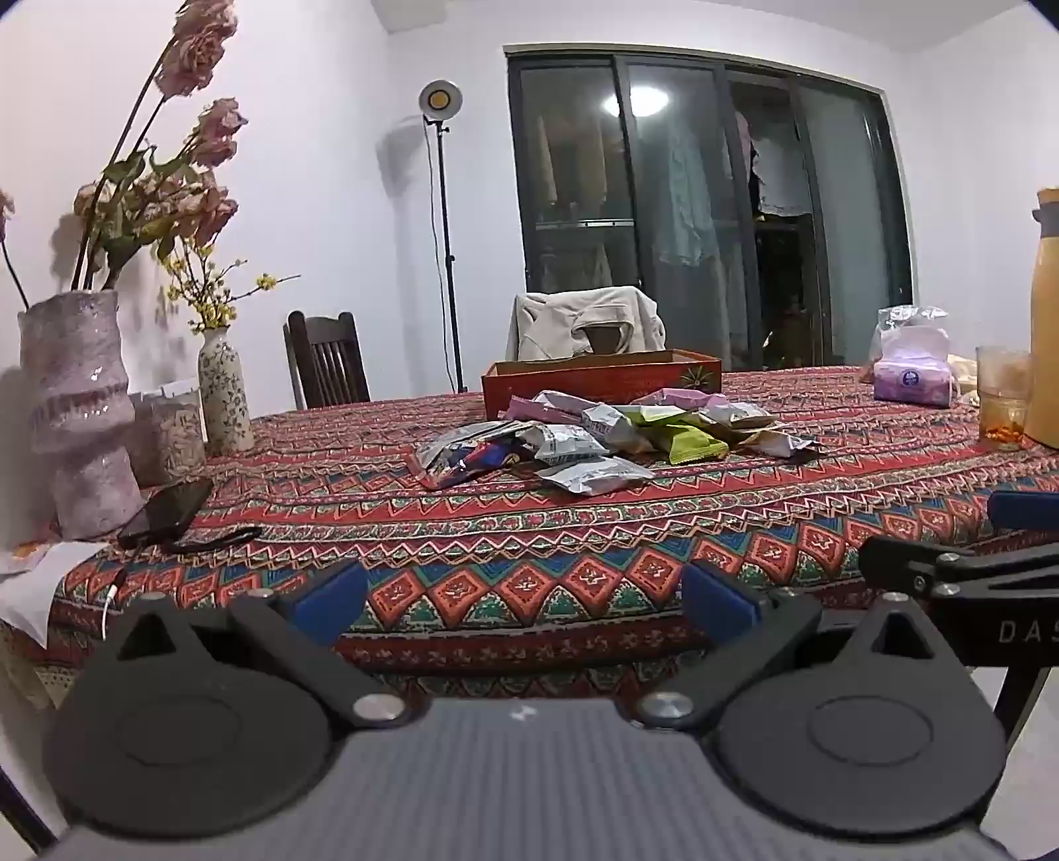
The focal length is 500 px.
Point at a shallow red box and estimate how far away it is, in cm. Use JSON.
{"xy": [623, 378], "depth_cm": 62.2}
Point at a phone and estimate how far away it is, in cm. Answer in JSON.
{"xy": [167, 515], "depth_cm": 35.7}
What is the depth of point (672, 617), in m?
0.232
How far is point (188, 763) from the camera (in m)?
0.038
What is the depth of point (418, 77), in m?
1.881
